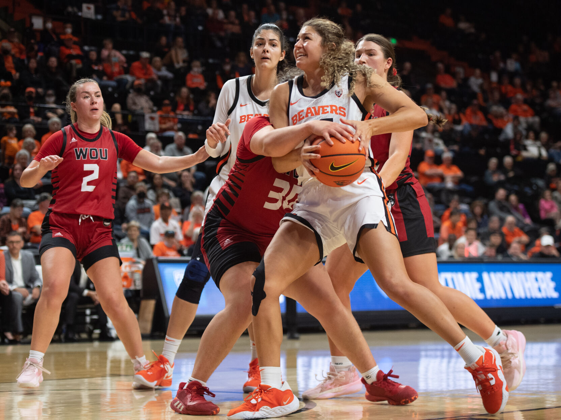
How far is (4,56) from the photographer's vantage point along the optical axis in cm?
1203

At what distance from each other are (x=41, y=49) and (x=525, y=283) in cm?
1023

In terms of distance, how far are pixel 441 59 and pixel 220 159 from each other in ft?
56.6

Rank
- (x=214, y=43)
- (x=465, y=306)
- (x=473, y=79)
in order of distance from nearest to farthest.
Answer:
(x=465, y=306) → (x=214, y=43) → (x=473, y=79)

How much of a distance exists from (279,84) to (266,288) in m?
1.08

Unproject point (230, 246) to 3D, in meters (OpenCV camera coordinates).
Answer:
(-0.27, 0.20, 3.38)

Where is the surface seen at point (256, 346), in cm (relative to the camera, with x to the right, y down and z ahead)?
(-12, 67, 307)

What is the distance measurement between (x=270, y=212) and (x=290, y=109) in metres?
0.59

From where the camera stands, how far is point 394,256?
10.2 feet

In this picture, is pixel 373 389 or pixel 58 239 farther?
pixel 58 239

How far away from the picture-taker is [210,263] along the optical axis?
136 inches

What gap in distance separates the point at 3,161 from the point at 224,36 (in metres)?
7.11

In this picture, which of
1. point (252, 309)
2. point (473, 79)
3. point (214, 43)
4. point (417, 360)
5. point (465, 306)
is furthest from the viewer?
point (473, 79)

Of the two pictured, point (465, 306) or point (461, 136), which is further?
point (461, 136)

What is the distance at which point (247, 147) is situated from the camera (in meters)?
3.37

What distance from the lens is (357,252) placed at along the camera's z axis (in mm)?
3223

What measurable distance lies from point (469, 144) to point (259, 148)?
14116 millimetres

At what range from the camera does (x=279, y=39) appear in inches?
164

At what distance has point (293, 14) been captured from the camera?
58.5ft

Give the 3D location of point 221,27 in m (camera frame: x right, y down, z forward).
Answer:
(-1.52, -4.73, 16.12)

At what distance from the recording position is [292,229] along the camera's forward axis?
10.5 feet

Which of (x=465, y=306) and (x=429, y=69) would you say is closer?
(x=465, y=306)

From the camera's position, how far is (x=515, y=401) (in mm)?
3605
